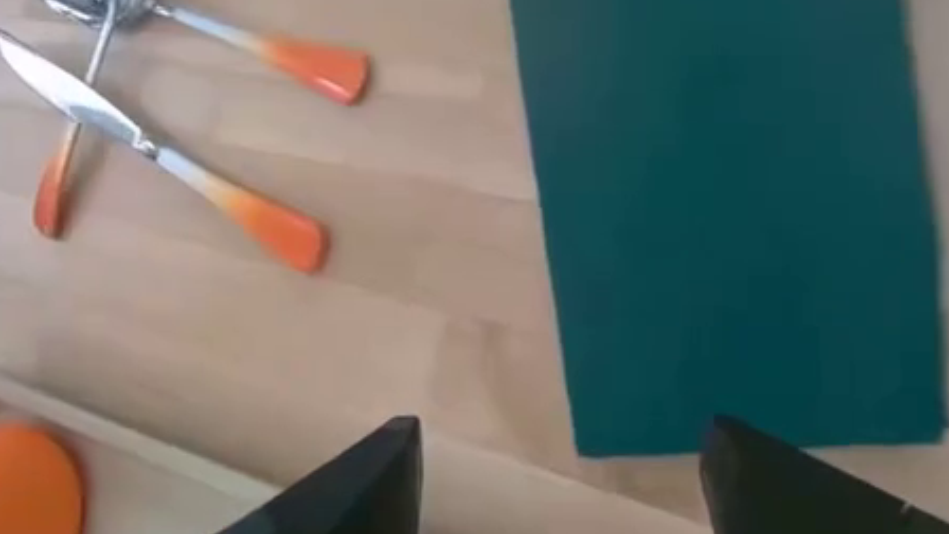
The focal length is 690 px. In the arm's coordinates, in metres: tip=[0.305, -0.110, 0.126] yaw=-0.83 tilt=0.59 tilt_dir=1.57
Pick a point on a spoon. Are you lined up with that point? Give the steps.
Spoon: pixel (344, 68)
Going straight down, the gripper lands at: (713, 394)
Offset right in the image ≈ -0.150 m
Offset up in the image ≈ 0.132 m
Image right, in the arm's axes = (cos(yaw), sin(yaw)) = (cos(-0.83), sin(-0.83)) = (0.675, -0.738)
Image up, in the arm's axes = (-sin(yaw), cos(yaw)) = (0.738, 0.675)
Move = offset right × image right + offset up × image up = -0.150 × (0.675, -0.738) + 0.132 × (0.738, 0.675) = (-0.004, 0.200) m
Goal = tip + move = (0.305, -0.110) + (-0.004, 0.200) = (0.301, 0.090) m
Length of the move = √((-0.004)² + 0.200²) = 0.200 m
Lined up (within 0.02 m)? 0.200 ≥ 0.02, so no
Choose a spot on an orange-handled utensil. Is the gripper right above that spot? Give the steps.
Orange-handled utensil: pixel (291, 236)
Going straight down, the gripper lands at: (713, 394)
Offset right in the image ≈ -0.177 m
Offset up in the image ≈ 0.063 m
Image right, in the arm's axes = (cos(yaw), sin(yaw)) = (cos(-0.83), sin(-0.83)) = (0.675, -0.738)
Image up, in the arm's axes = (-sin(yaw), cos(yaw)) = (0.738, 0.675)
Move = offset right × image right + offset up × image up = -0.177 × (0.675, -0.738) + 0.063 × (0.738, 0.675) = (-0.073, 0.173) m
Goal = tip + move = (0.305, -0.110) + (-0.073, 0.173) = (0.232, 0.063) m
Length of the move = √((-0.073)² + 0.173²) = 0.188 m
Lined up (within 0.02 m)? 0.188 ≥ 0.02, so no
